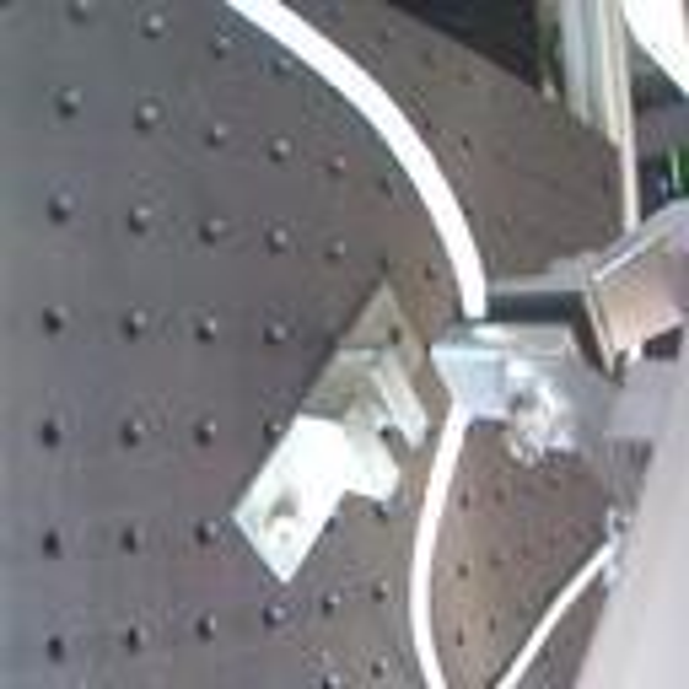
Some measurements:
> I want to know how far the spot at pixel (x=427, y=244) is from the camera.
239 mm.
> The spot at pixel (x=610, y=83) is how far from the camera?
366 mm.
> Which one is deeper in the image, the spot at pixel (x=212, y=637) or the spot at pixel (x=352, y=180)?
The spot at pixel (x=352, y=180).
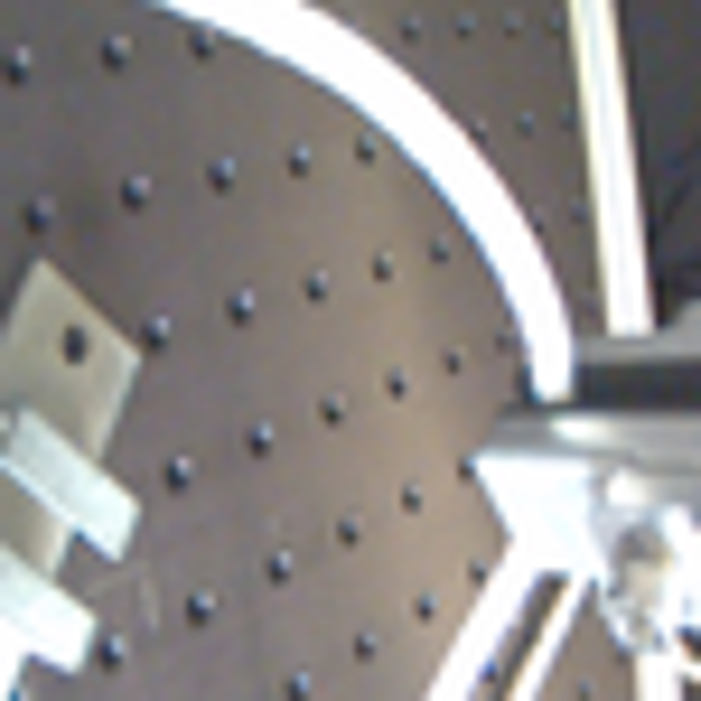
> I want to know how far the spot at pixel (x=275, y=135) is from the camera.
253 mm.
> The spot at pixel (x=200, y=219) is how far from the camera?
236 mm.
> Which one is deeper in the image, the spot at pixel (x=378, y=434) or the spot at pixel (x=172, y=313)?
The spot at pixel (x=378, y=434).
